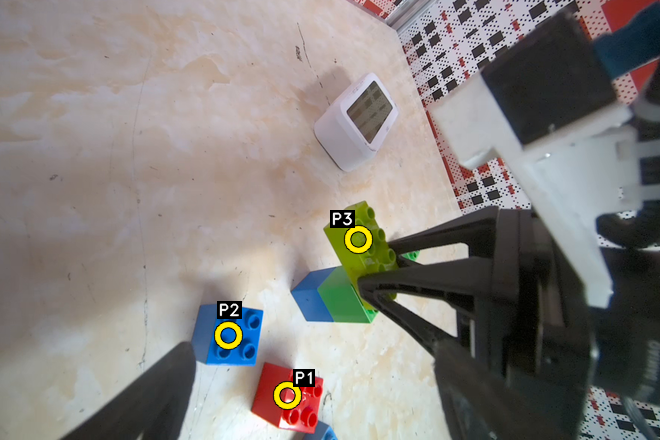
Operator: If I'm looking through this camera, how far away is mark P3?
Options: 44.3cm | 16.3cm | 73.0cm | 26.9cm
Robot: 16.3cm
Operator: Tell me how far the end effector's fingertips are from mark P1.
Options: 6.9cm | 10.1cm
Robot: 10.1cm
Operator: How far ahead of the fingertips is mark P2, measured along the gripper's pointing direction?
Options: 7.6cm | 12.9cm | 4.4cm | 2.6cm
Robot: 4.4cm
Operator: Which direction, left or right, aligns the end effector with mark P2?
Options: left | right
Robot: left
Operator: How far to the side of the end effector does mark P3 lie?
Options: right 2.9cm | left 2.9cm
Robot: right 2.9cm
